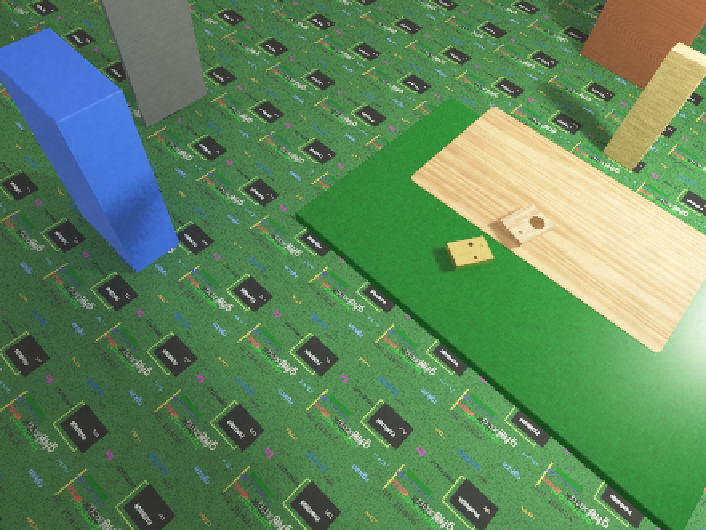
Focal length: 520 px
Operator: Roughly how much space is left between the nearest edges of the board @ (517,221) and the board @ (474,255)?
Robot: 6.4 cm
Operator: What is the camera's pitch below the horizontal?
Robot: 58°
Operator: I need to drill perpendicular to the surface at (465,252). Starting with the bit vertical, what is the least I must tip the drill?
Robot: 2°
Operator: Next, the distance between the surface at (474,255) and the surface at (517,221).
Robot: 15.0 cm
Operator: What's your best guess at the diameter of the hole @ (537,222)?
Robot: 3.8 cm
